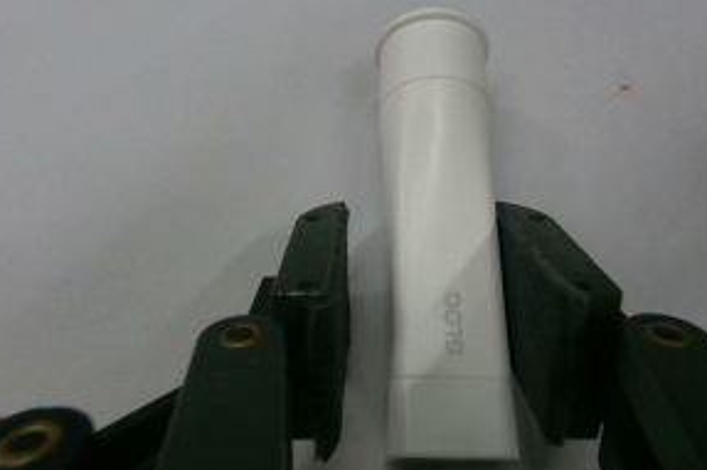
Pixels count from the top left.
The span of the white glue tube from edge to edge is 1.6cm.
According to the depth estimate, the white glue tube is 7.4cm from the camera.
